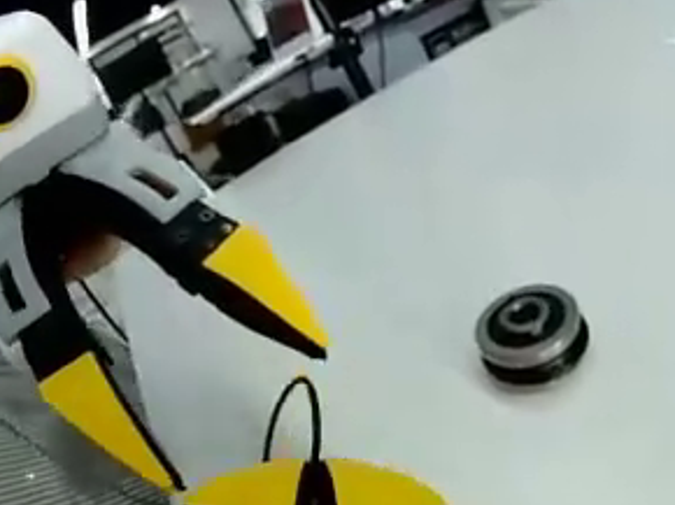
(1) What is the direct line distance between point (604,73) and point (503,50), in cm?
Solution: It comes to 26.6 cm.
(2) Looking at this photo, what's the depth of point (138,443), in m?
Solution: That's 0.126 m.
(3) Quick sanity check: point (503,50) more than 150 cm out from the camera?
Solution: nope
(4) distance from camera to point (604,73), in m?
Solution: Close to 0.398 m.
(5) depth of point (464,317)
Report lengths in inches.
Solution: Estimated at 8.8 in.
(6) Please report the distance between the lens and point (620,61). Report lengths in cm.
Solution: Roughly 40.5 cm from the viewpoint.
